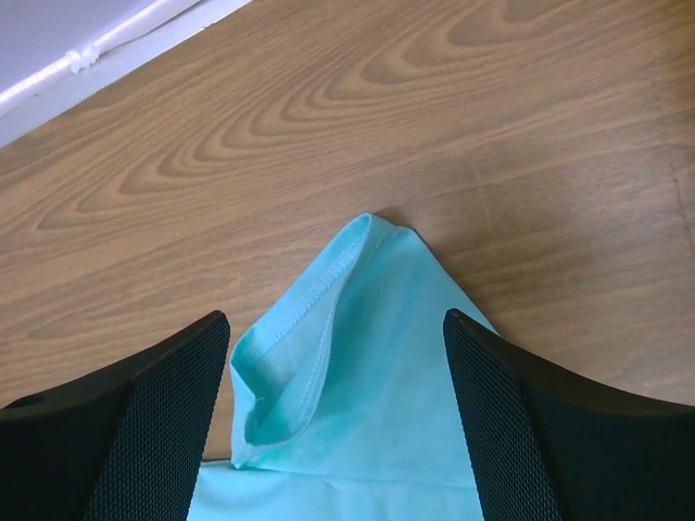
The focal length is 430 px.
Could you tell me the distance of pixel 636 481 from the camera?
5.4 cm

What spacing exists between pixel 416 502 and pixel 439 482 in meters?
0.02

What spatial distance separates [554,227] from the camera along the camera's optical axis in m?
0.17

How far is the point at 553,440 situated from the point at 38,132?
362mm

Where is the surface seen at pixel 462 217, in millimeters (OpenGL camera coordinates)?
(49, 20, -188)

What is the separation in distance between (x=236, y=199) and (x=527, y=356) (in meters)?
0.18

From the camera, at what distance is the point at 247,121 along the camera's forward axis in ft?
0.75

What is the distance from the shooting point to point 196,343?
0.12 m

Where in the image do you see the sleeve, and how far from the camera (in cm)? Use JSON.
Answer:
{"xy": [369, 369], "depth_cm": 21.0}

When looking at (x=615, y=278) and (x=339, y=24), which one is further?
(x=339, y=24)

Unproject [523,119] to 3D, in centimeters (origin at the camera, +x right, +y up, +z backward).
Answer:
(7.2, 5.9, -17.5)

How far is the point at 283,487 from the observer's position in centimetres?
24.0

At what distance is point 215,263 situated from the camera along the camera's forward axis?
0.24 metres

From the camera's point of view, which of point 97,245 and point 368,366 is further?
point 97,245

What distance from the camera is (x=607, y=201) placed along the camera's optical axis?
0.544ft

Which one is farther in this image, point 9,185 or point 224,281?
point 9,185

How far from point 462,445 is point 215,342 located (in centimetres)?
12.8

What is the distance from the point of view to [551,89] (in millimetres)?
169
